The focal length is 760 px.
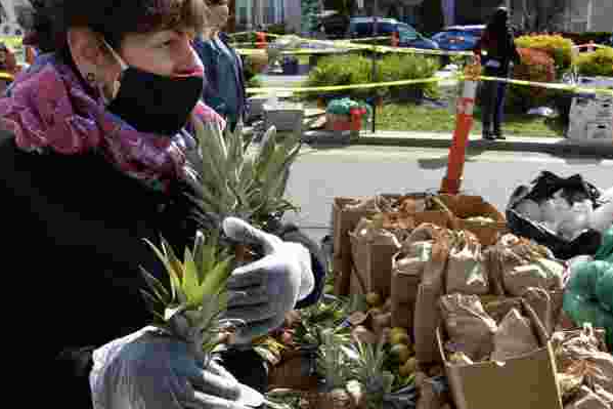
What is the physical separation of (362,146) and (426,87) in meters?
4.41

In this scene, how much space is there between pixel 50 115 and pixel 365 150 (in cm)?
1080

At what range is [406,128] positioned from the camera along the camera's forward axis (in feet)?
44.7

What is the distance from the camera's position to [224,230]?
4.83 ft

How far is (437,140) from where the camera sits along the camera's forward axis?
12.6m

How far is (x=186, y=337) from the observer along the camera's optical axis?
1298 millimetres

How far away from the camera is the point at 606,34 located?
1307 inches

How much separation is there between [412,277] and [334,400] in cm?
74

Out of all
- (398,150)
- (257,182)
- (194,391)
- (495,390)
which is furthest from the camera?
(398,150)

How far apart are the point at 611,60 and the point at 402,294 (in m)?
12.2

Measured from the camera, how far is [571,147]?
12.5m

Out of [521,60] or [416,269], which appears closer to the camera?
[416,269]

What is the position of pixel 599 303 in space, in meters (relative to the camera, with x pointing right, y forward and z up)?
(1.65, 4.36, -0.56)

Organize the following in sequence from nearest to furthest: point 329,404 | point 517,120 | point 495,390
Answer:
point 495,390, point 329,404, point 517,120

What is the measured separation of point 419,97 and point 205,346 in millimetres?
15371

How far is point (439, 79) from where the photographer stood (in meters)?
13.1

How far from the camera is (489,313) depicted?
335cm

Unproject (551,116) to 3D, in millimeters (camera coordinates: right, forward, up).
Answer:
(4570, 14583, 1640)

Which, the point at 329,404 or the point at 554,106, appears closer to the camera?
the point at 329,404

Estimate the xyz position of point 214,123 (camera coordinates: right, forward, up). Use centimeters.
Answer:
(-21, 173, 18)

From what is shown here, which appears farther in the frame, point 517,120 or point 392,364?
point 517,120

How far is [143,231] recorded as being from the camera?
1545 mm

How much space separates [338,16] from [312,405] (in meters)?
43.0
